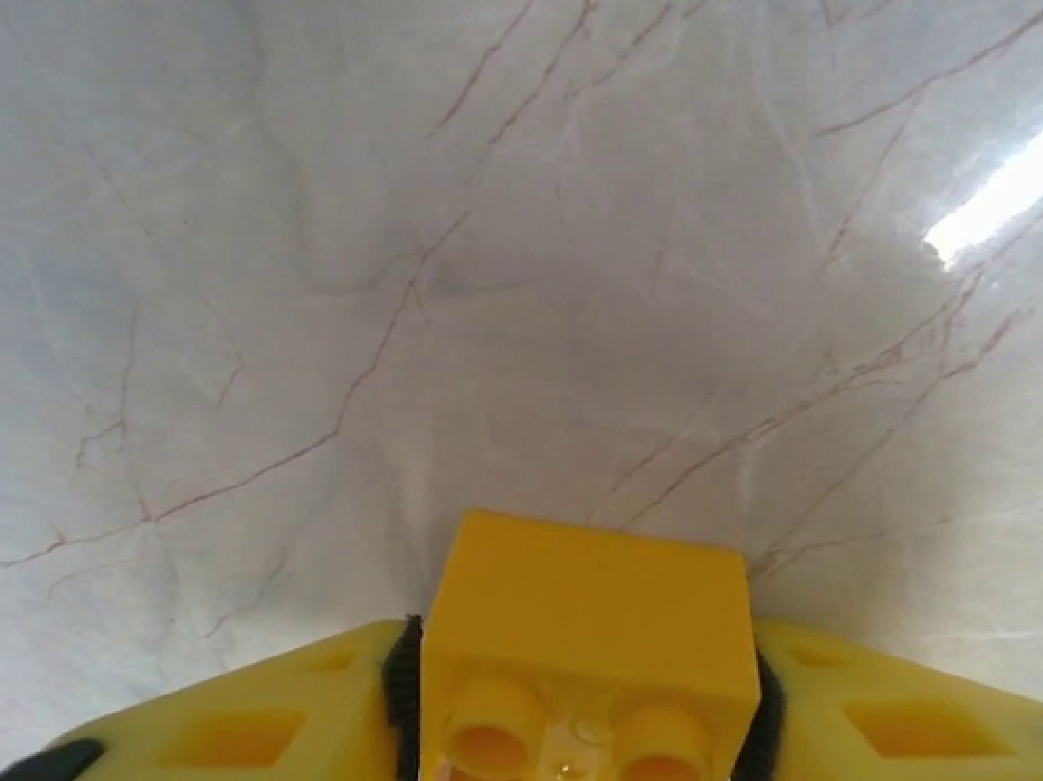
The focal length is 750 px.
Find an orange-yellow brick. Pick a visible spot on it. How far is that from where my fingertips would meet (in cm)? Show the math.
Where the fingertips would meet: at (571, 656), depth ≈ 9.3 cm
Orange-yellow brick: at (591, 671), depth ≈ 7.0 cm
Forward = object depth - fingertip depth = 7.0 - 9.3 = -2.3 cm
Right of the fingertips ≈ 0.2 cm
Down from the fingertips ≈ -0.7 cm
Straight-line distance = sqrt(forward^2 + right^2 + down^2) = sqrt((-2.3)^2 + 0.2^2 + (-0.7)^2) = 2.4 cm
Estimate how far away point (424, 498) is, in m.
0.09
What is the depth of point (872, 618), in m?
0.09
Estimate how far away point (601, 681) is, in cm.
7.0
